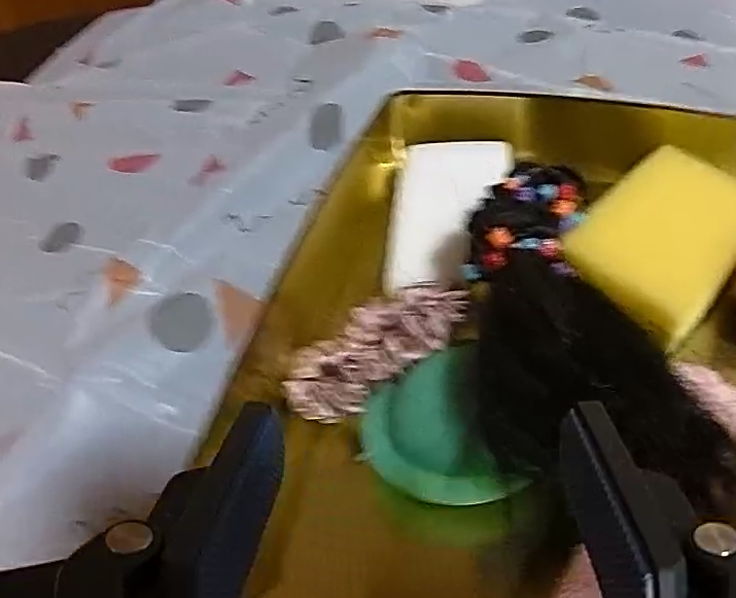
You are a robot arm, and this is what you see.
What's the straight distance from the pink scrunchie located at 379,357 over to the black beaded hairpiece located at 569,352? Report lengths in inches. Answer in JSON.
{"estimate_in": 3.3}
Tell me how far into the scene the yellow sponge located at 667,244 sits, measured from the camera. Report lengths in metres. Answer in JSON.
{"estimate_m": 0.251}
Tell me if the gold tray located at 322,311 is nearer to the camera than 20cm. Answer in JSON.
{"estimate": false}
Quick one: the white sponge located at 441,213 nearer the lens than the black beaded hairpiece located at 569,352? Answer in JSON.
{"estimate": false}
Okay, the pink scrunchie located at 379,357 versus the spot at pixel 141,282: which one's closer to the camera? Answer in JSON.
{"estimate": "pink scrunchie located at 379,357"}
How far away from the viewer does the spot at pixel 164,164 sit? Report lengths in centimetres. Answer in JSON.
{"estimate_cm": 40.6}
